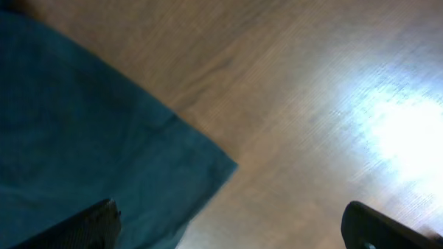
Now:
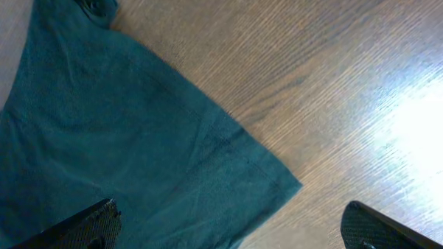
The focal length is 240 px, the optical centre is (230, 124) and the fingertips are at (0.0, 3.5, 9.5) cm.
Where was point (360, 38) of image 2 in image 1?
[278, 19]
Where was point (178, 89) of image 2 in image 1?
[102, 78]
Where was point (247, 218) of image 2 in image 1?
[188, 204]
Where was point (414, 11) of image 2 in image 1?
out of view
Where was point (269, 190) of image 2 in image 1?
[207, 174]
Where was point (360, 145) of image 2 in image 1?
[288, 121]
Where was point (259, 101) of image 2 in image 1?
[188, 85]
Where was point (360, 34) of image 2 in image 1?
[278, 16]
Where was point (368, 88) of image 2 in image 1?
[290, 67]
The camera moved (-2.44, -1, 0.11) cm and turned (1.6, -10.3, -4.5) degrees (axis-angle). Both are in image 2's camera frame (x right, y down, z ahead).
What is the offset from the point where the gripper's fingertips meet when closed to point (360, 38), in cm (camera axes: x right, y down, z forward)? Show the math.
Same point in image 1: (278, 19)
Lens distortion: small
Corrected for the turn = (278, 19) rotated by (-1.6, 10.3, 4.5) degrees = (333, 27)
Disparity in x = 333 - 360 = -27 px
Pixels from centre = 333 - 230 = 103 px
Depth = (focal length · move right - pixels from centre · move ahead) / disparity = (240 · (-2.44) - 103 · 0.11) / (-27) = (-585.6 - 11.33) / (-27) = -596.93 / (-27) = 22.1 cm
Right of the camera = (x - centre x) · depth / focal length = (360 - 230) · 22.1 / 240 = 12.0 cm
Down from the camera = (y - centre y) · depth / focal length = (38 - 124) · 22.1 / 240 = -7.9 cm
From the fingertips = (right, down, depth) - fingertips = (12.0, -7.9, 22.1) - (0.0, 3.5, 9.5) = (12.0, -11.4, 12.6) cm
Would closing now pinch that exact spot? no
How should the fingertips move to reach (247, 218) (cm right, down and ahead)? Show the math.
Same point in image 1: (188, 204)
Lens distortion: small
Corrected for the turn = (188, 204) rotated by (-1.6, 10.3, 4.5) degrees = (225, 208)
Disparity in x = 225 - 247 = -22 px
Pixels from centre = 225 - 230 = -5 px
Depth = (focal length · move right - pixels from centre · move ahead) / disparity = (240 · (-2.44) - (-5) · 0.11) / (-22) = (-585.6 - (-0.55)) / (-22) = -585.05 / (-22) = 26.6 cm
Right of the camera = (x - centre x) · depth / focal length = (247 - 230) · 26.6 / 240 = 1.9 cm
Down from the camera = (y - centre y) · depth / focal length = (218 - 124) · 26.6 / 240 = 10.4 cm
From the fingertips = (right, down, depth) - fingertips = (1.9, 10.4, 26.6) - (0.0, 3.5, 9.5) = (1.9, 6.9, 17.1) cm
Would closing now pinch that exact spot? no
